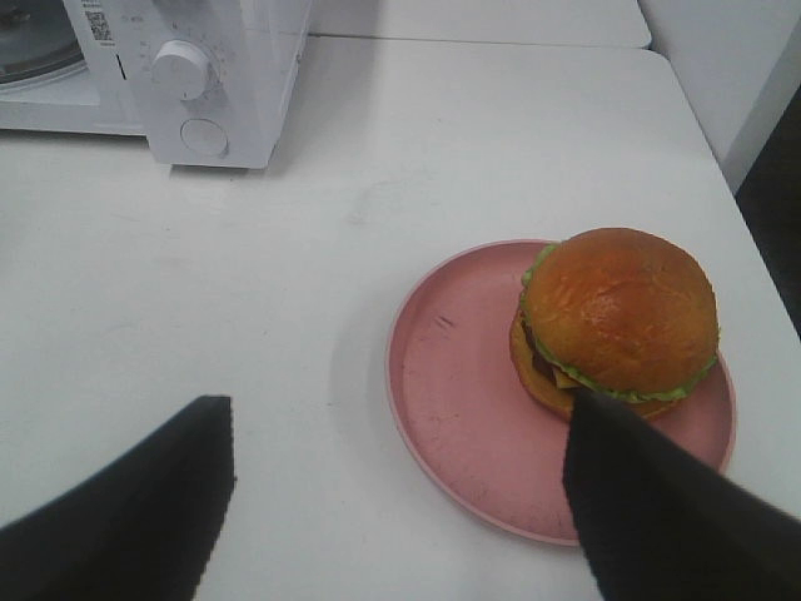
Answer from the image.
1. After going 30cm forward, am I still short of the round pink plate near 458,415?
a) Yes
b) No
b
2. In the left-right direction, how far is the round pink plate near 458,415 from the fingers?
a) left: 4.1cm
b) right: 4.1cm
b
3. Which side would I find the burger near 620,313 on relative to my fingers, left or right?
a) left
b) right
b
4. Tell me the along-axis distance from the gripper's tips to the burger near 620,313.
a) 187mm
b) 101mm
a
